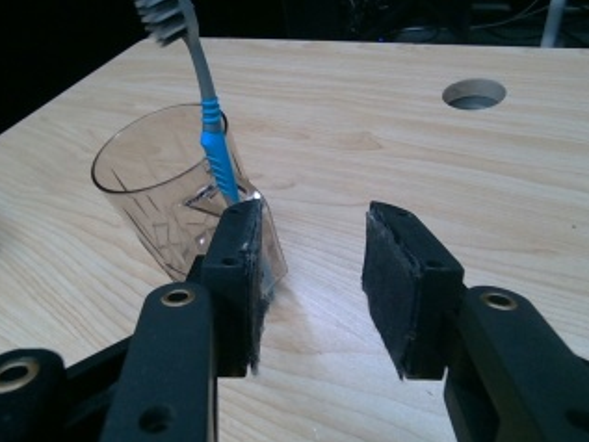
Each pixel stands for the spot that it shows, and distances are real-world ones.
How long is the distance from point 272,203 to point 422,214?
0.365 ft

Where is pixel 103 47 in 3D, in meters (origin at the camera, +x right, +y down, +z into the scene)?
(-0.397, -0.360, 0.820)

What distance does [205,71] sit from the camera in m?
0.166

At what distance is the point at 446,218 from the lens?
26.6 cm

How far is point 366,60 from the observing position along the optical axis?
43.9cm

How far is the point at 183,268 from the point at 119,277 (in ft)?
0.298

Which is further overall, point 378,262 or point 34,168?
point 34,168

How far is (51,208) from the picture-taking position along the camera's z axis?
1.250 feet

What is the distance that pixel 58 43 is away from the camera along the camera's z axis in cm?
75.2

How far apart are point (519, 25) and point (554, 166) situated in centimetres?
189.0

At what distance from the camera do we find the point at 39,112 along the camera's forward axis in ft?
1.827

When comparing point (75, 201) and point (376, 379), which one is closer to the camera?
point (376, 379)

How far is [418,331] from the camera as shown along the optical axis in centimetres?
7.7

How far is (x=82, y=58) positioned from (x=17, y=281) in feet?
2.084

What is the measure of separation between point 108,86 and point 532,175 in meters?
0.534

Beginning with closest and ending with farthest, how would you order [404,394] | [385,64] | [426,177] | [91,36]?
[404,394] → [426,177] → [385,64] → [91,36]

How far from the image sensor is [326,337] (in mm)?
226

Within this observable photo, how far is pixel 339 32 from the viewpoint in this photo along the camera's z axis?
1.643 meters

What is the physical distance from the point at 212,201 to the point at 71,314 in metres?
0.160

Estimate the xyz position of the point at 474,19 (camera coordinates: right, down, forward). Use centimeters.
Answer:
(83.6, -93.7, 189.1)

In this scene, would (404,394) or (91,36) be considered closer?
(404,394)

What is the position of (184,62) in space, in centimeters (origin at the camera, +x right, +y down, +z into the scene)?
(-15.3, -22.1, 55.6)

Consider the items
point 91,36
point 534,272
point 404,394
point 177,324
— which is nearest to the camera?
point 177,324
